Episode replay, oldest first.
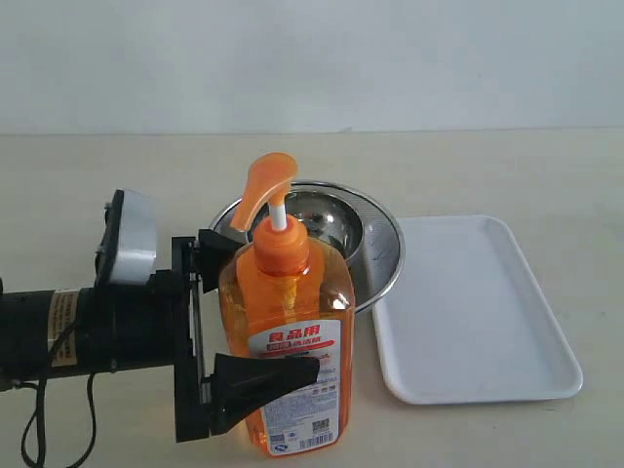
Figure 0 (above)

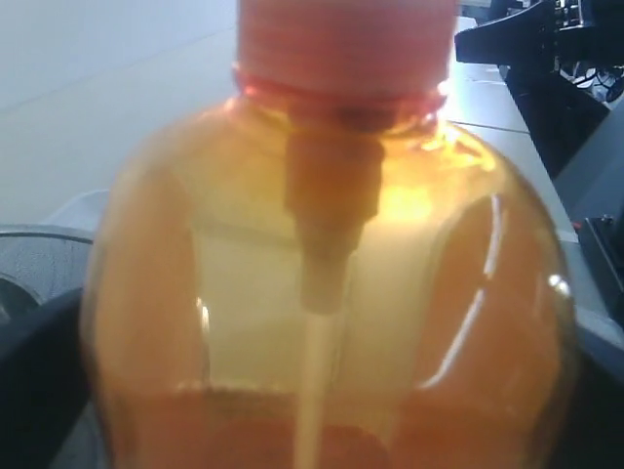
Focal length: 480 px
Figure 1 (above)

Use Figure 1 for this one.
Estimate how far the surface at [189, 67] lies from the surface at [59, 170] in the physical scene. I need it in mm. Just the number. 412
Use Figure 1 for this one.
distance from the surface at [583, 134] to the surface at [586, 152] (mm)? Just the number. 39
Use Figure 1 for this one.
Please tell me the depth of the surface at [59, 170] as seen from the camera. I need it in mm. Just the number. 477
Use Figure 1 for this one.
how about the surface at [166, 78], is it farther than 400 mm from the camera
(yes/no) yes
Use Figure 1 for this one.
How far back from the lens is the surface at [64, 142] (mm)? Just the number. 533
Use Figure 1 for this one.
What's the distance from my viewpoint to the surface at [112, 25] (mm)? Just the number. 760
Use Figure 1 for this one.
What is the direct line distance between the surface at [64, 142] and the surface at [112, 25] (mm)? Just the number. 318
